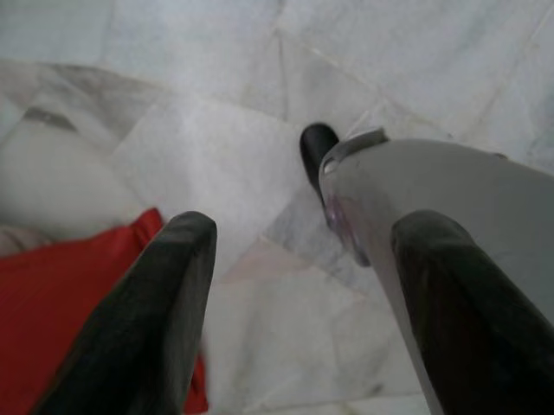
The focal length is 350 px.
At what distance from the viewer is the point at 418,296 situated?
0.084 m

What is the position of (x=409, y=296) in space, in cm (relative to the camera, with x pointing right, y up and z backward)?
(3.5, -2.4, -9.2)

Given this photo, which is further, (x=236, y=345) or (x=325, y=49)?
(x=236, y=345)

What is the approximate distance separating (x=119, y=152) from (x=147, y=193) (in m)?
0.084

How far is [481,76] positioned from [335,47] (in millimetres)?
248

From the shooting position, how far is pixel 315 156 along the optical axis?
0.568 metres

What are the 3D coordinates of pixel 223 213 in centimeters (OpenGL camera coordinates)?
(-9.3, -1.2, -61.7)

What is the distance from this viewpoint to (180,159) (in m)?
0.606

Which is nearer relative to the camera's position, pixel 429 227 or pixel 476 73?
pixel 429 227

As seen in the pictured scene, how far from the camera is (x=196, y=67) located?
1.924ft

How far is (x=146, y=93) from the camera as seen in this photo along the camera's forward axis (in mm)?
593

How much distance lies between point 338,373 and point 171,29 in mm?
685

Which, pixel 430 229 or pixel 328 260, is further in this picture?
pixel 328 260

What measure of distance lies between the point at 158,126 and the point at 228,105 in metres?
0.125

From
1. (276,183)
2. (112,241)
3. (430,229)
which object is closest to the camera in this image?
(430,229)

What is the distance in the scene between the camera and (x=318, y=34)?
57.2 cm

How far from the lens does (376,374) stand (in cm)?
66.4

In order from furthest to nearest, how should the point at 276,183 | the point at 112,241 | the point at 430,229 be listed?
the point at 276,183, the point at 112,241, the point at 430,229

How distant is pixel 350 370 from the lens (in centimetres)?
66.3

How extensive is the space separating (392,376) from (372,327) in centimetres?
11.2

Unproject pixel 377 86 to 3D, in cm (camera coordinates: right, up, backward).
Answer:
(16.9, 20.1, -57.9)

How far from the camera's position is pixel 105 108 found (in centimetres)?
59.5

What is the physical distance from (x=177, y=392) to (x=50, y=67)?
689 mm
